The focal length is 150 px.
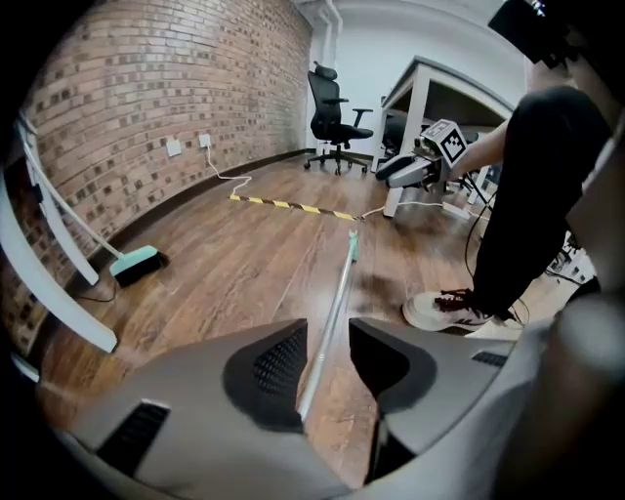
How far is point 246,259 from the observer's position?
1.486 ft

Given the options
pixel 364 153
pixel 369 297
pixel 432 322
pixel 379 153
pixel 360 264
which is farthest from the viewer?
pixel 364 153

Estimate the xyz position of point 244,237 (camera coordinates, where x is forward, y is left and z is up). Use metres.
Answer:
(0.536, 0.292, 0.037)

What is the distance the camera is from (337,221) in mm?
663

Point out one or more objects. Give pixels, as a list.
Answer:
- handle [337, 294]

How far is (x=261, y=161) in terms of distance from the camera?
139.6cm

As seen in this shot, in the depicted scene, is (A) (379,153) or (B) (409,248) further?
(A) (379,153)

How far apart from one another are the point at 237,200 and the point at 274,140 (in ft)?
3.968

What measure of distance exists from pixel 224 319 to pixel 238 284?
0.349ft

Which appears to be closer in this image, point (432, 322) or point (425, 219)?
point (432, 322)

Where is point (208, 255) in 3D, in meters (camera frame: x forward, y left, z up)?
(0.450, 0.394, -0.029)

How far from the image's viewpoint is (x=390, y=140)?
5.223 feet

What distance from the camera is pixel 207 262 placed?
426 mm

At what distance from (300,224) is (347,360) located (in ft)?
1.697

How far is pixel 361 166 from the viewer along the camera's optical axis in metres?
1.737

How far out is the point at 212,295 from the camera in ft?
1.118

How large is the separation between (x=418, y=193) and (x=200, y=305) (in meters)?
1.517

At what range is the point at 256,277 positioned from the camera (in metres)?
0.402
